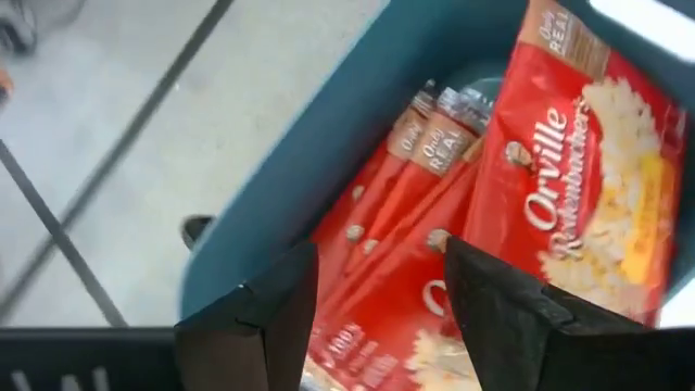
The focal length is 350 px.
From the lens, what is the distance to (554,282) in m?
0.140

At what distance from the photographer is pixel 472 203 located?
14.4 centimetres

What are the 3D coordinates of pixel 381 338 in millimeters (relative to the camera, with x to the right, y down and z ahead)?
(15, 65, 165)

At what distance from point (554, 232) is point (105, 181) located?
1.736 metres

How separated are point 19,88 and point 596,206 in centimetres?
245.6

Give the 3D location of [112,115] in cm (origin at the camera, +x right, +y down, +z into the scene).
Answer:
(-103.5, -36.4, 151.5)

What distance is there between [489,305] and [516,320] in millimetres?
10

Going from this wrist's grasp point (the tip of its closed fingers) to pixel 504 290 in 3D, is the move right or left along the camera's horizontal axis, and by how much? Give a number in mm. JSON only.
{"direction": "right", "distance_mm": 21}

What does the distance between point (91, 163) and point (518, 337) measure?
73.78 inches

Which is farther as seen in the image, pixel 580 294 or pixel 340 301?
pixel 340 301

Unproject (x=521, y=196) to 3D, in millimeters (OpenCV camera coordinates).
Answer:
(70, -1, 143)

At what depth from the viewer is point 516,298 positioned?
0.068 meters

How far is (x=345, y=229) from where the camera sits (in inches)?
7.62

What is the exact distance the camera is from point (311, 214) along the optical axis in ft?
0.762

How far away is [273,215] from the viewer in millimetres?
199

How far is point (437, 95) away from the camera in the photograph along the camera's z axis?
7.32 inches

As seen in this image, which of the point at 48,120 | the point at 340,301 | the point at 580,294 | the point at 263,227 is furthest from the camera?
the point at 48,120

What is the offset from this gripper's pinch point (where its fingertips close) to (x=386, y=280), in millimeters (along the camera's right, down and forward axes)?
(7, 19, 56)

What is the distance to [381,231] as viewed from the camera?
177 millimetres

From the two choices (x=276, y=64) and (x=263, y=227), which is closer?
(x=263, y=227)

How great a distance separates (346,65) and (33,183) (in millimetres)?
2098

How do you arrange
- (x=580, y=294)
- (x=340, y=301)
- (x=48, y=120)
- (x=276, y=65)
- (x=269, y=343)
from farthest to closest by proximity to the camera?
1. (x=48, y=120)
2. (x=276, y=65)
3. (x=340, y=301)
4. (x=580, y=294)
5. (x=269, y=343)

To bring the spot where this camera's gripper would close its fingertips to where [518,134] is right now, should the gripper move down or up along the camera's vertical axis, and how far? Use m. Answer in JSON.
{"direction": "up", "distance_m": 0.046}

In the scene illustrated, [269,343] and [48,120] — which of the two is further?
[48,120]

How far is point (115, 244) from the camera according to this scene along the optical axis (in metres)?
1.426

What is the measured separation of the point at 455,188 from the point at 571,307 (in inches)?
3.94

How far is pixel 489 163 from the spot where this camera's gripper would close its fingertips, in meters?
0.068
